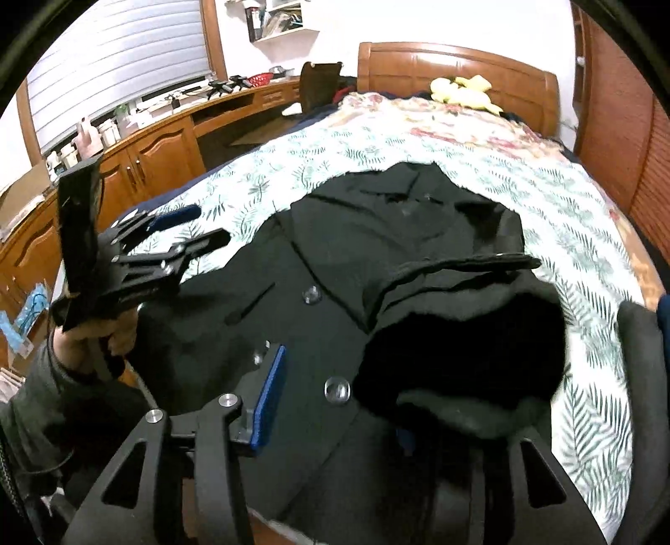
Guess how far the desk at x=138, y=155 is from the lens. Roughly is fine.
82 centimeters
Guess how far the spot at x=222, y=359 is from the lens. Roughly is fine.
17 centimeters
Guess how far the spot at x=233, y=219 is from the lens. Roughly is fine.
34 centimeters
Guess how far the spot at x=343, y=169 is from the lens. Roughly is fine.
46 centimeters
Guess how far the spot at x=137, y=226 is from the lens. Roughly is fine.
17 centimeters
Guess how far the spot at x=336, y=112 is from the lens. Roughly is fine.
110 centimeters
